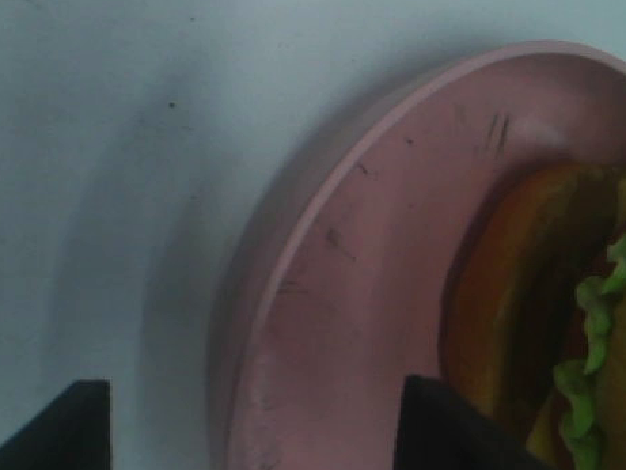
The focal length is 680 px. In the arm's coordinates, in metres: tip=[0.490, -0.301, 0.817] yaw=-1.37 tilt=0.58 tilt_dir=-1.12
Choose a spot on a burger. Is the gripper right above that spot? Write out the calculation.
Burger: pixel (621, 347)
Spot straight below the gripper: (135, 340)
Offset right in the picture ≈ 0.091 m
Offset up in the picture ≈ 0.003 m
Picture right, in the arm's axes = (cos(yaw), sin(yaw)) = (cos(-1.37), sin(-1.37)) = (0.199, -0.980)
Picture up, in the arm's axes = (-sin(yaw), cos(yaw)) = (0.980, 0.199)
Move = offset right × picture right + offset up × picture up = 0.091 × (0.199, -0.980) + 0.003 × (0.980, 0.199) = (0.021, -0.089) m
New position = tip + move = (0.490, -0.301) + (0.021, -0.089) = (0.511, -0.390) m
Distance to move = √(0.021² + (-0.089)²) = 0.091 m
Lined up (within 0.02 m)? 0.091 ≥ 0.02, so no
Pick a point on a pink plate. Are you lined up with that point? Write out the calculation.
Pink plate: pixel (334, 360)
Spot straight below the gripper: (135, 340)
Offset right in the picture ≈ 0.056 m
Offset up in the picture ≈ -0.015 m
Picture right, in the arm's axes = (cos(yaw), sin(yaw)) = (cos(-1.37), sin(-1.37)) = (0.199, -0.980)
Picture up, in the arm's axes = (-sin(yaw), cos(yaw)) = (0.980, 0.199)
Move = offset right × picture right + offset up × picture up = 0.056 × (0.199, -0.980) + (-0.015) × (0.980, 0.199) = (-0.004, -0.058) m
New position = tip + move = (0.490, -0.301) + (-0.004, -0.058) = (0.486, -0.359) m
Distance to move = √((-0.004)² + (-0.058)²) = 0.058 m
Lined up (within 0.02 m)? 0.058 ≥ 0.02, so no
